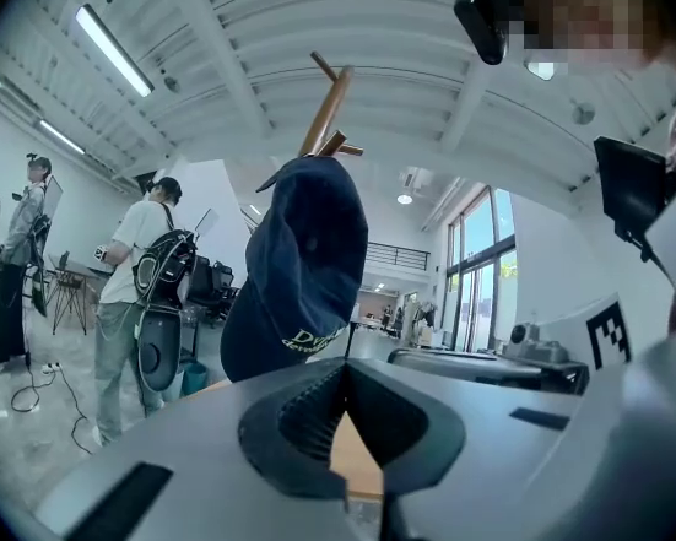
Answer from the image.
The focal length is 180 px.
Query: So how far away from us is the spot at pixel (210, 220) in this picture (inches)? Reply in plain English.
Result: Seen from the camera, the spot at pixel (210, 220) lies at a depth of 94.5 in.
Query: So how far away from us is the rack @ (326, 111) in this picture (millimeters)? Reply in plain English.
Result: Seen from the camera, the rack @ (326, 111) lies at a depth of 264 mm.
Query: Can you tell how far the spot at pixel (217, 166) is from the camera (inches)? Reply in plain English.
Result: The depth of the spot at pixel (217, 166) is 116.8 in.
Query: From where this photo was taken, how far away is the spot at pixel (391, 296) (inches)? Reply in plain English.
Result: The camera is separated from the spot at pixel (391, 296) by 227.7 in.
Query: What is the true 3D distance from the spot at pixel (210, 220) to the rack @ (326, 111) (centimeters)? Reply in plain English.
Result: The distance from the spot at pixel (210, 220) to the rack @ (326, 111) is 288.1 cm.
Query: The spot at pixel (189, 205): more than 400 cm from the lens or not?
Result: No
